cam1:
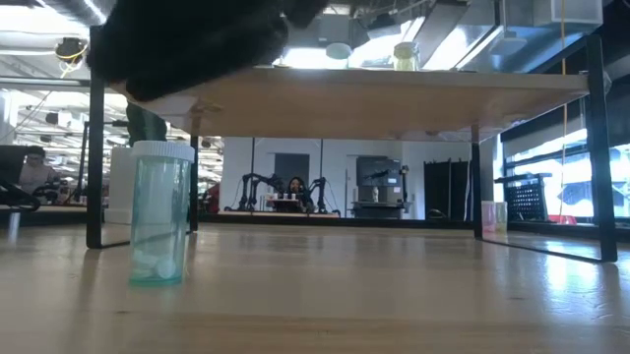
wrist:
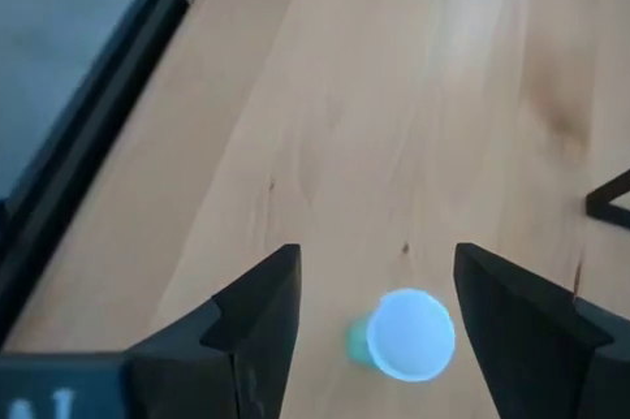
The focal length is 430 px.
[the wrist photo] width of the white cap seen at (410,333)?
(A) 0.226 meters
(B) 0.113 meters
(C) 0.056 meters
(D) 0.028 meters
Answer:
(D) 0.028 meters
